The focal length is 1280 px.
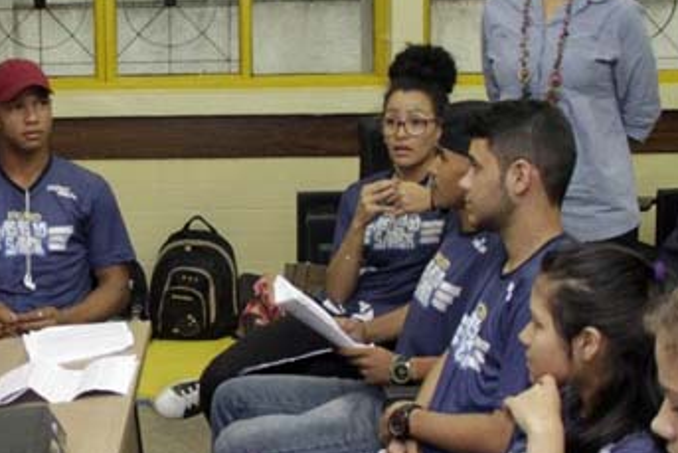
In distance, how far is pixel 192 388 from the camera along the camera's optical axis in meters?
3.95

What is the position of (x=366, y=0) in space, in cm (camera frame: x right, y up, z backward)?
(12, 100, -567)

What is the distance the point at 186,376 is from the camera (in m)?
4.77

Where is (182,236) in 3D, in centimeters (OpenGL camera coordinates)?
(-66, -4, -534)

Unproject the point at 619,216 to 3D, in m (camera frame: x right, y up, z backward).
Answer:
(0.76, 0.03, -3.49)

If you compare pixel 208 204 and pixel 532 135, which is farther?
pixel 208 204

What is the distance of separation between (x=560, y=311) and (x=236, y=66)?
154 inches

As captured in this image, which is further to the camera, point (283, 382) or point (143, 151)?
point (143, 151)

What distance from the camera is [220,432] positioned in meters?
2.97

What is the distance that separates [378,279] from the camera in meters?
3.41

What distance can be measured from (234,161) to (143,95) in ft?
1.56

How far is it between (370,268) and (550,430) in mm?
1631

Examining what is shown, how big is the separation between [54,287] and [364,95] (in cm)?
236

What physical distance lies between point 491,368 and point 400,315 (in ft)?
3.07

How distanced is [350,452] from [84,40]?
3431 mm

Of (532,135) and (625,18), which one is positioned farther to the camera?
(625,18)

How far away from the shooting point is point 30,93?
3.25m

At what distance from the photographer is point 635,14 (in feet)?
11.4

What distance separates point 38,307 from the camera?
10.8 feet

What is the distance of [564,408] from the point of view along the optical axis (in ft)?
6.42

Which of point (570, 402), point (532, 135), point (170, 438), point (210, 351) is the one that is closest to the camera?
point (570, 402)

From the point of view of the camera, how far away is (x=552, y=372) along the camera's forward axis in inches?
76.1

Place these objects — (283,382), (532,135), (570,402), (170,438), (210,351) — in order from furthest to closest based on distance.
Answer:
(210,351), (170,438), (283,382), (532,135), (570,402)
